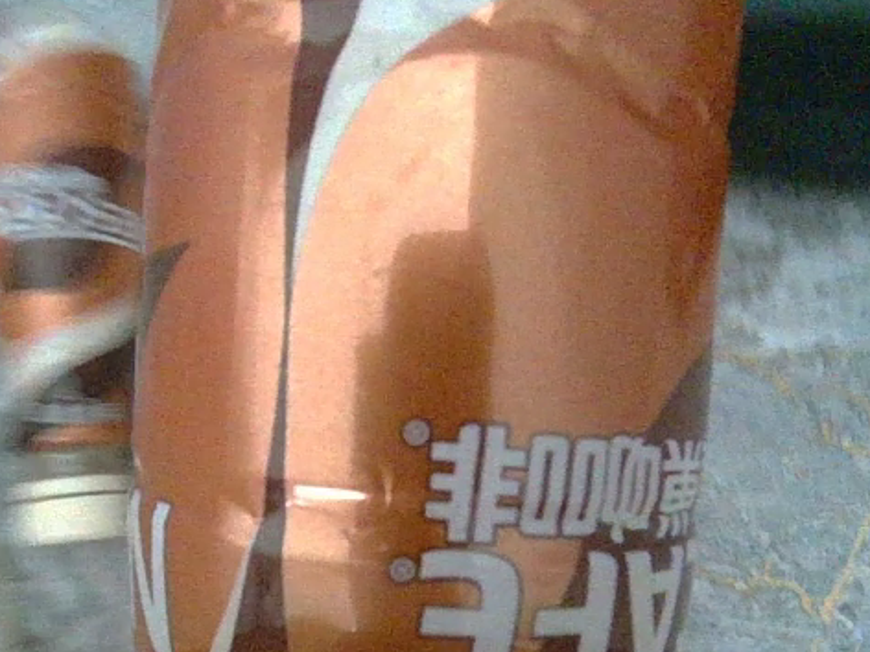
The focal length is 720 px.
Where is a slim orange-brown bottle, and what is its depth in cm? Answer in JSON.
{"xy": [437, 185], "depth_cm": 5.7}
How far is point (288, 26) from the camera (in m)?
0.059
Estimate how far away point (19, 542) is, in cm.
24.8
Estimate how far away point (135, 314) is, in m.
0.223
